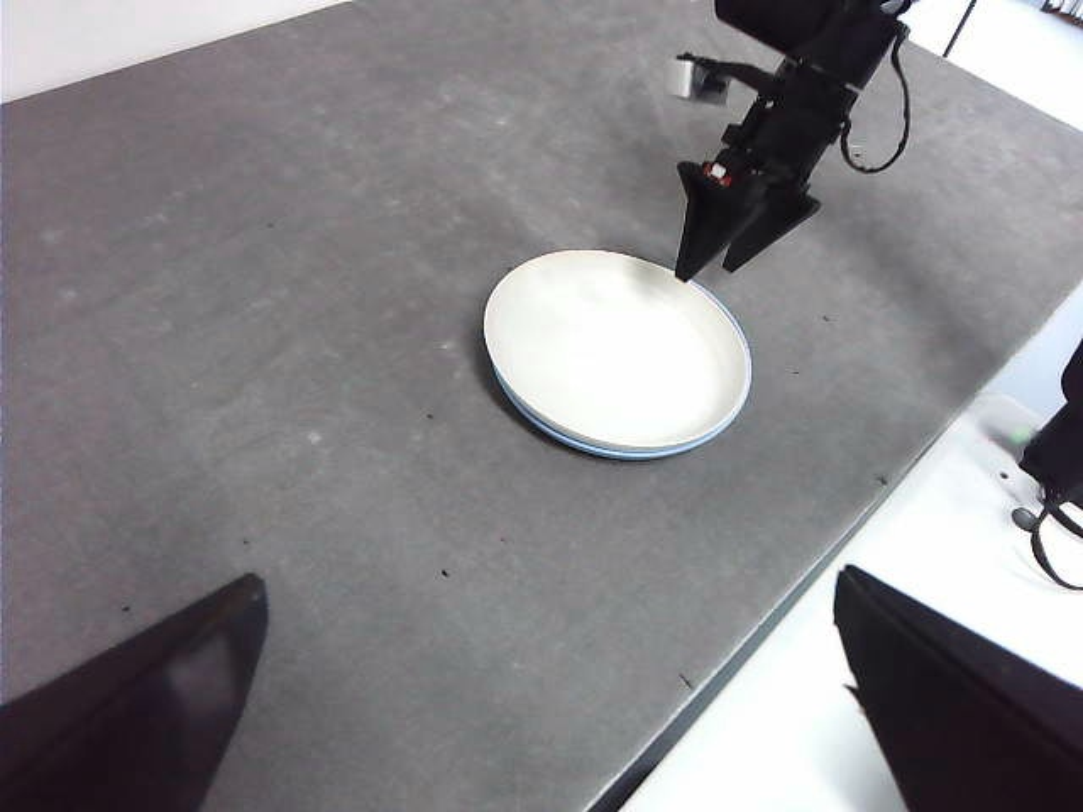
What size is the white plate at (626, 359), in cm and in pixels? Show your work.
Real size ~ 20.0 cm
Edge pixels: (490, 302), (739, 406)
Apparent size = sqrt((739 - 490)**2 + (406 - 302)**2) = 270 px
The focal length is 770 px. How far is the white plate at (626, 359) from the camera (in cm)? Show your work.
Depth = focal length * real size / apparent size = 770 * 20.0 / 270 = 57.0 cm
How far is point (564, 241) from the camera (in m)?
0.683
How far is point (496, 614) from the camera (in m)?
0.467
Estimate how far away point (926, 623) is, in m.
0.100
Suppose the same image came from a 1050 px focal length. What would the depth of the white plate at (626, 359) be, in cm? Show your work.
Depth = focal length * real size / apparent size = 1050 * 20.0 / 270 = 77.8 cm
